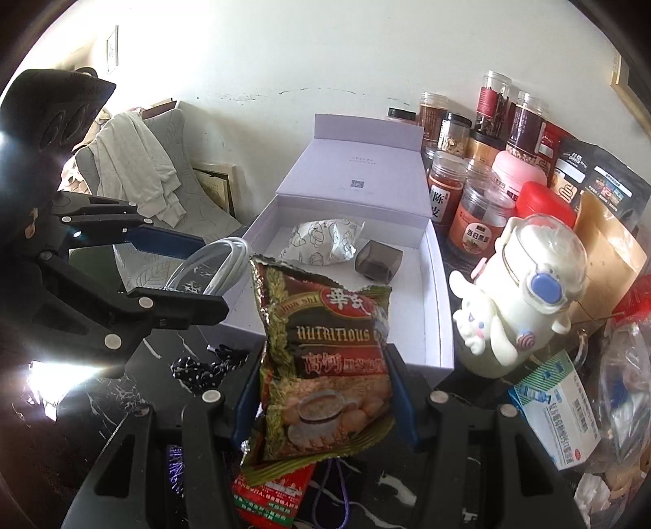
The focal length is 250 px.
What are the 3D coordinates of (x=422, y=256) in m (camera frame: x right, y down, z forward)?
(0.138, -0.035, 0.329)

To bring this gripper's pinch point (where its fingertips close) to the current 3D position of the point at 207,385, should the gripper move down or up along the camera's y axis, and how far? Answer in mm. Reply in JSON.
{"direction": "down", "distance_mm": 57}

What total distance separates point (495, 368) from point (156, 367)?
34.8 cm

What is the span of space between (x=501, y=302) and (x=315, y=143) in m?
0.450

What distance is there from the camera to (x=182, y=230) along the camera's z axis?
0.800 m

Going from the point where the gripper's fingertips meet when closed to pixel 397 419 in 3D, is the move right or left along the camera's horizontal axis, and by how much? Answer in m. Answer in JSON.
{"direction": "right", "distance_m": 0.028}

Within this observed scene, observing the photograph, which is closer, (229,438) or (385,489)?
(229,438)

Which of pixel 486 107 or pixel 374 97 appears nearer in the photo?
pixel 486 107

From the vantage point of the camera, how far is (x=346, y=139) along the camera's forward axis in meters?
0.465

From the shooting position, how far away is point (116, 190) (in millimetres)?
575

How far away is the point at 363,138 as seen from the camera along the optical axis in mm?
456

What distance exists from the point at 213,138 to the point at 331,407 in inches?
40.67

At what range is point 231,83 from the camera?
59.9cm

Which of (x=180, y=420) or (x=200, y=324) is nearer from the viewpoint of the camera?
(x=180, y=420)

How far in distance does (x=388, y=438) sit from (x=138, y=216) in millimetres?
265

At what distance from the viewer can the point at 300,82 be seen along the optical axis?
515mm

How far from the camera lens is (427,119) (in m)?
0.394

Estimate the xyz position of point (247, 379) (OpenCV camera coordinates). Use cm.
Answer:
(-2.9, 3.8, 8.7)

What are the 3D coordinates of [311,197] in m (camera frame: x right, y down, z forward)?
(-0.017, -0.119, 0.340)

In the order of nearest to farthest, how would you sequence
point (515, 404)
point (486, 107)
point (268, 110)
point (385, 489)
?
point (385, 489)
point (515, 404)
point (486, 107)
point (268, 110)

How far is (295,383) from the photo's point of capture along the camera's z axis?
3.36 inches

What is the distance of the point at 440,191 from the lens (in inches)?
13.82

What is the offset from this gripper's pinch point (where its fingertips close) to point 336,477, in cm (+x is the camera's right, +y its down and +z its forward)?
(0.9, 12.5, 3.0)

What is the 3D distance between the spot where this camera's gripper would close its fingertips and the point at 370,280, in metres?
0.193

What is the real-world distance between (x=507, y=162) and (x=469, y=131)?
0.114 meters

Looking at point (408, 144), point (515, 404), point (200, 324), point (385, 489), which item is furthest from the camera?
point (408, 144)
